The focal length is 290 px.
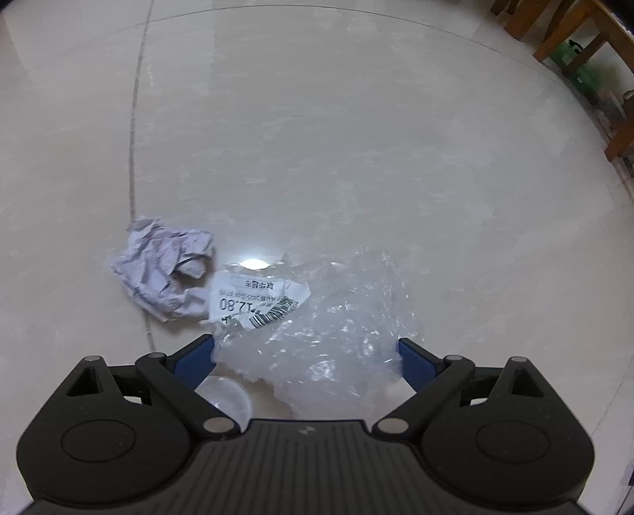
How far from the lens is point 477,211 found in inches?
8.88

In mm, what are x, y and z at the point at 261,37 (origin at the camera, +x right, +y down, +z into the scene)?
(-53, -274, 261)

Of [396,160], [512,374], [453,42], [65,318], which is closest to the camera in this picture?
[512,374]

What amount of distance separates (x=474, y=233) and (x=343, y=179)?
0.120 metres

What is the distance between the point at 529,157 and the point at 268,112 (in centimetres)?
32.9

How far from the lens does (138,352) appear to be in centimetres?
15.9

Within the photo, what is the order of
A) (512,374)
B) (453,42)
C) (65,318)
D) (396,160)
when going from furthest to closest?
(453,42) > (396,160) > (65,318) > (512,374)

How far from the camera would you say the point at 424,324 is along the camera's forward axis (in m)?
0.193

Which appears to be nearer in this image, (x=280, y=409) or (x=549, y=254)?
(x=280, y=409)

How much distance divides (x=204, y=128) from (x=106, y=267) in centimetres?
13.2

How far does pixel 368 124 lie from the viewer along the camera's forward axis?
234 mm

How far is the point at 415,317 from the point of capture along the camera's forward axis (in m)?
0.190

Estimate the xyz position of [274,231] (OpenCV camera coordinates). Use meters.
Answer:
(-0.021, -0.026, 0.195)

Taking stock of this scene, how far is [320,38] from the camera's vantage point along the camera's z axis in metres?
0.274

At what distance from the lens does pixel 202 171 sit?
0.199 m

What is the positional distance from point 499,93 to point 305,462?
1.663 feet

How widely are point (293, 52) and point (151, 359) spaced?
1.053ft

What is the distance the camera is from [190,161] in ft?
0.654

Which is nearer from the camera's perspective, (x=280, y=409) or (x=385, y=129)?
(x=280, y=409)

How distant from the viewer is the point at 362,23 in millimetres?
304

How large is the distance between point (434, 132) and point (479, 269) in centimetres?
13.9

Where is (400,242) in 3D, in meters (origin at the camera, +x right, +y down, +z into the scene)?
(0.068, -0.020, 0.204)

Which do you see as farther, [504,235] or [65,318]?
[504,235]
